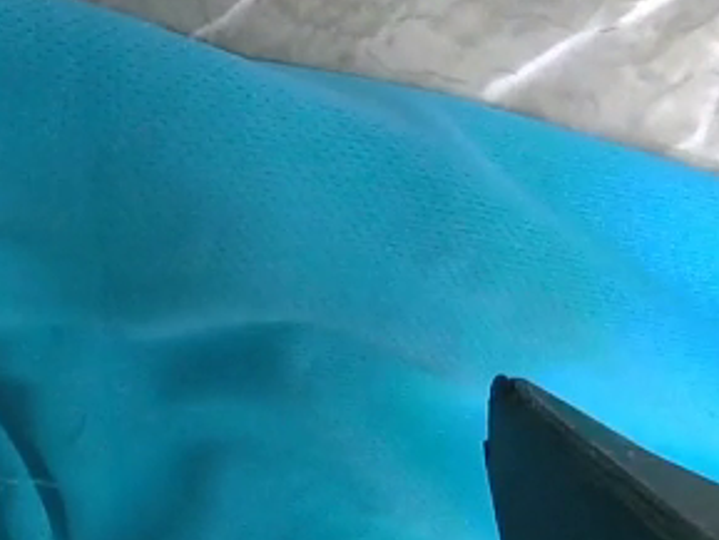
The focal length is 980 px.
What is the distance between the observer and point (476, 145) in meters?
0.176

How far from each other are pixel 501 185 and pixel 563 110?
0.82 inches

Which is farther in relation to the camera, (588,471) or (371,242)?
(371,242)

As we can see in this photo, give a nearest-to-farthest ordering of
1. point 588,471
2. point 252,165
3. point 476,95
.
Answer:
point 588,471 → point 252,165 → point 476,95

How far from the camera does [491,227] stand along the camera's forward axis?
18.1cm

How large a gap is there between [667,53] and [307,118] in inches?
3.04

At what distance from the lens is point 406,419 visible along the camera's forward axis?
0.195 meters

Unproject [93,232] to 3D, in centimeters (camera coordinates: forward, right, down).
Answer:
(15.2, -4.2, -0.6)

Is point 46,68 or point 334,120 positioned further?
point 334,120

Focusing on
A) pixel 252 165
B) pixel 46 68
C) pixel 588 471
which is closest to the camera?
pixel 588 471

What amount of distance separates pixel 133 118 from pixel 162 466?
70 mm

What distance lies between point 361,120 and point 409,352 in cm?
4.8

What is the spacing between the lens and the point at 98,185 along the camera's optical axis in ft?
0.483

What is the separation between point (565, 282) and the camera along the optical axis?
195 millimetres

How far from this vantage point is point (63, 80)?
136 mm

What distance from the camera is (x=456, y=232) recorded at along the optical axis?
0.178 m

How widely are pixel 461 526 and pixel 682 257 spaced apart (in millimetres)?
73

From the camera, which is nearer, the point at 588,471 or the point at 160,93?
the point at 588,471

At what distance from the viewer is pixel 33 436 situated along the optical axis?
167 millimetres

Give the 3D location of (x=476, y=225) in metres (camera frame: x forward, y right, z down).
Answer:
(0.179, 0.021, -0.008)

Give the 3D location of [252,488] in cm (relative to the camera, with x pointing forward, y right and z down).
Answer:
(18.6, -2.1, 4.2)

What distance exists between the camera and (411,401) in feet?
0.637

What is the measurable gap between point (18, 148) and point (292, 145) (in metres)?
0.043
